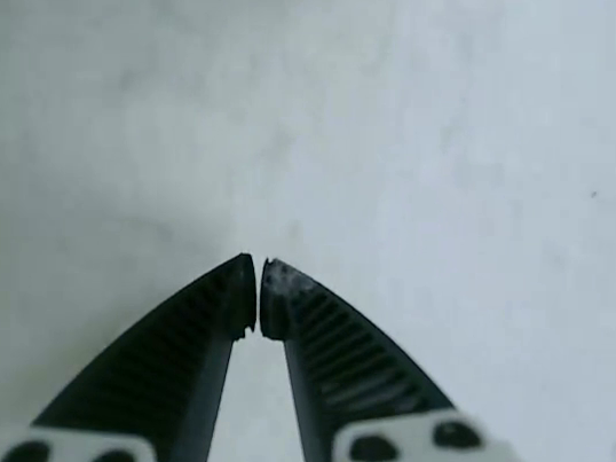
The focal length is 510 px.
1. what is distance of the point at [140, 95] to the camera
That's 0.159 meters.
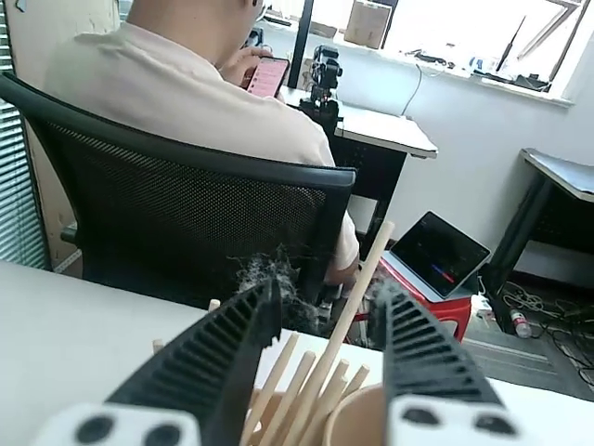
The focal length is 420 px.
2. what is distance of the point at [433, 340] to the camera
That's 0.100 meters.
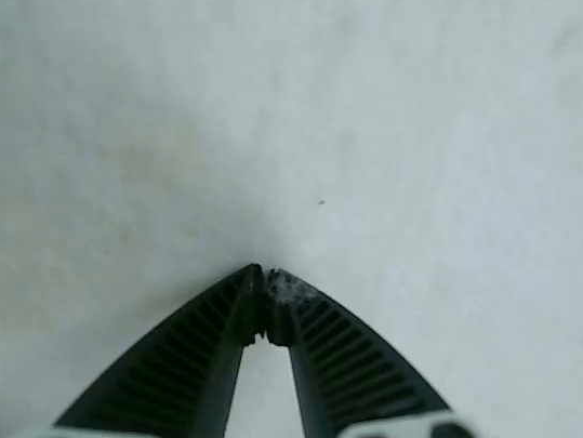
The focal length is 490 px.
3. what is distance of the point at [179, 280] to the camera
That's 0.134 meters.
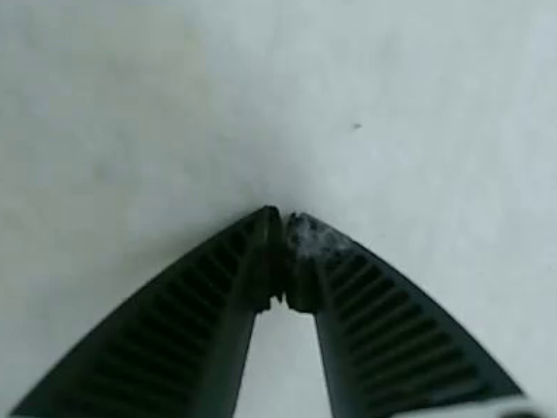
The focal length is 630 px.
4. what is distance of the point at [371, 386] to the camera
That's 0.091 meters.
